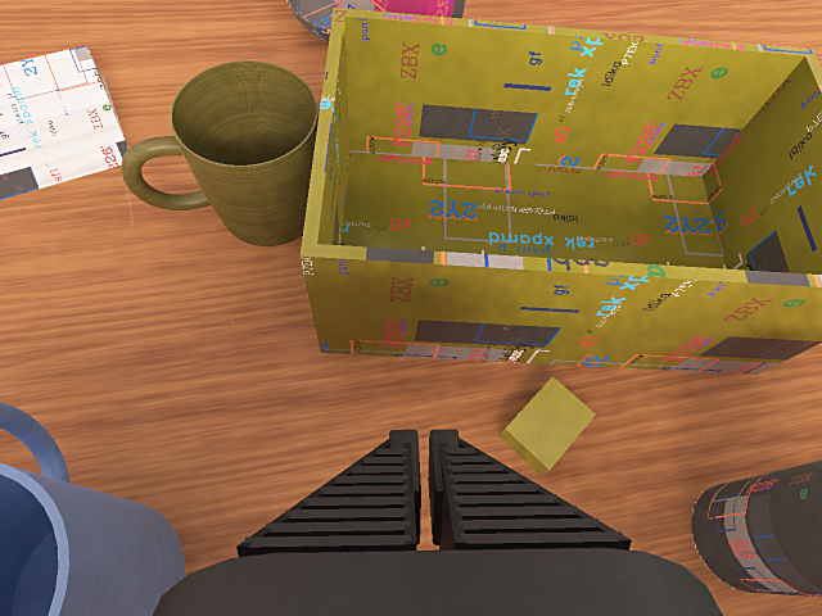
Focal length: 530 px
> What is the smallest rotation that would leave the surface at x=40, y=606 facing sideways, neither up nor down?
90 degrees
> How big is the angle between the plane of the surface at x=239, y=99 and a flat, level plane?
88 degrees
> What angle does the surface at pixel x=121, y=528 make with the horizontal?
90 degrees
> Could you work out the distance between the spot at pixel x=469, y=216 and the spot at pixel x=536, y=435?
15.1 centimeters
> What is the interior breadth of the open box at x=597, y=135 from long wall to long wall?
14.2 centimeters
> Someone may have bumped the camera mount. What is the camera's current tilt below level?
64 degrees
